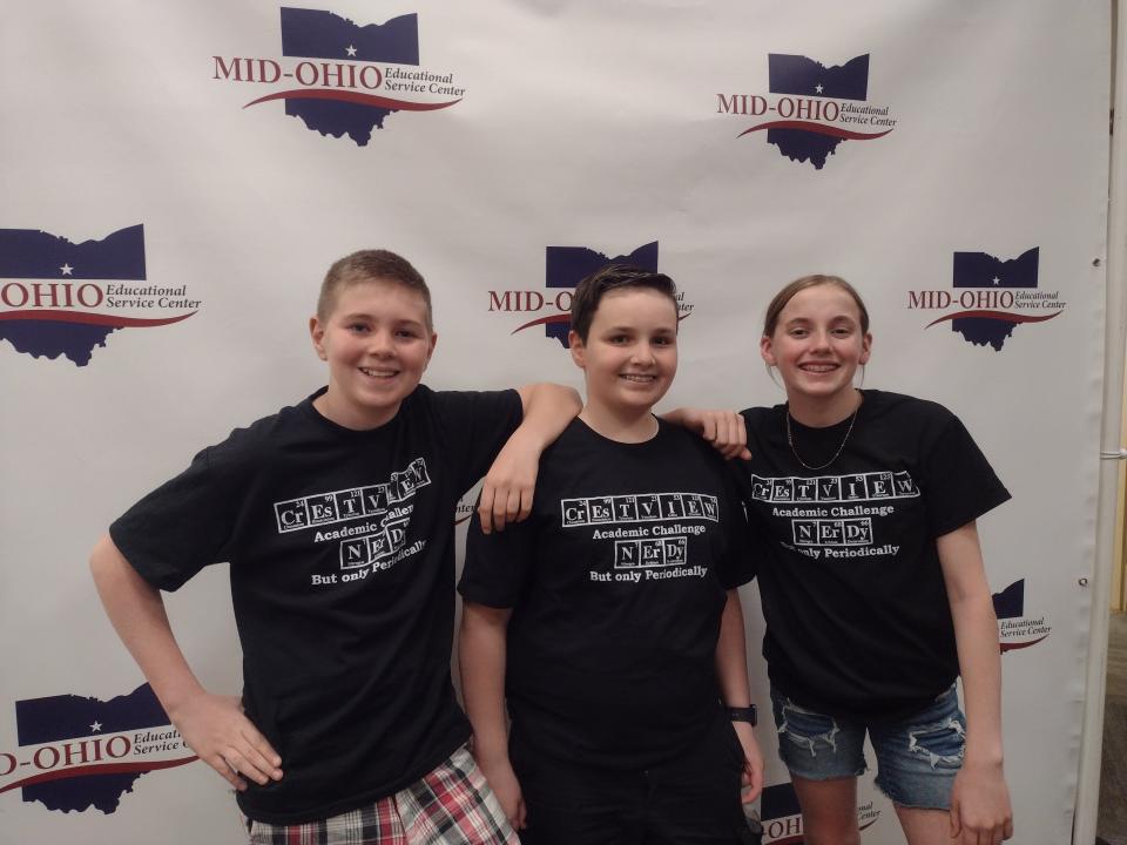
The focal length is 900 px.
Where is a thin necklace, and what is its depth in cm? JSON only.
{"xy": [835, 454], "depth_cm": 124.9}
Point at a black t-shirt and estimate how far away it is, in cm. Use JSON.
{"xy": [332, 583], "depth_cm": 113.2}
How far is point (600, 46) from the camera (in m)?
1.459
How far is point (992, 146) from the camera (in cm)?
161.8
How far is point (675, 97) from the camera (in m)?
1.490
